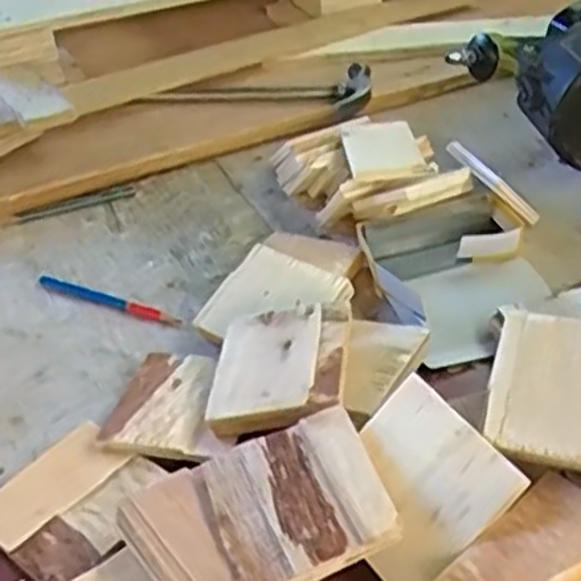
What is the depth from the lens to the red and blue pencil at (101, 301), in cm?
65.2
